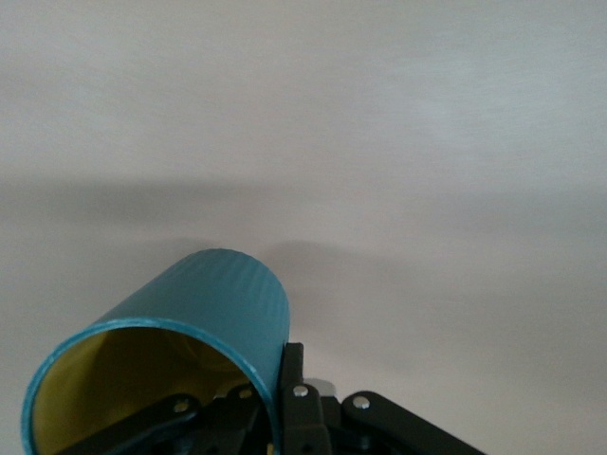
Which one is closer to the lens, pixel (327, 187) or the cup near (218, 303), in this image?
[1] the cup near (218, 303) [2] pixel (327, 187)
1
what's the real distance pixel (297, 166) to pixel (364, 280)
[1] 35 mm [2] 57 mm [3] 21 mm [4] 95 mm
4
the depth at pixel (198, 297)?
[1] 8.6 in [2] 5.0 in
2
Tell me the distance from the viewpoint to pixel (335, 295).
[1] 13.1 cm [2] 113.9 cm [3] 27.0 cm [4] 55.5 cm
3
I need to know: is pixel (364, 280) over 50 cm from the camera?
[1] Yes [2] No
2
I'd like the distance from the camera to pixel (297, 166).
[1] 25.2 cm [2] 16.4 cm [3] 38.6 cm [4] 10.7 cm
1
